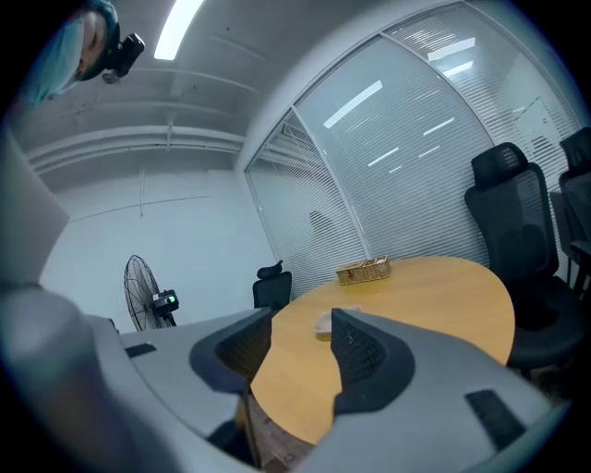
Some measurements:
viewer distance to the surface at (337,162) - 1.03m.
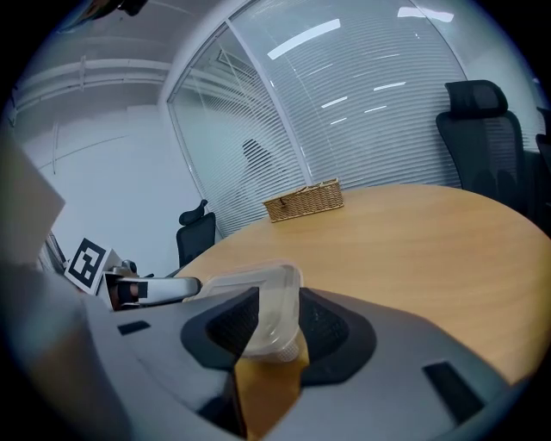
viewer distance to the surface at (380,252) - 0.17m.
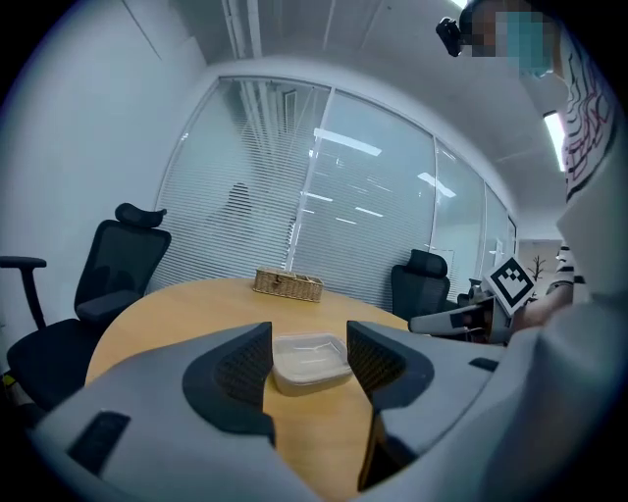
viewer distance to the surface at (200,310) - 0.35m.
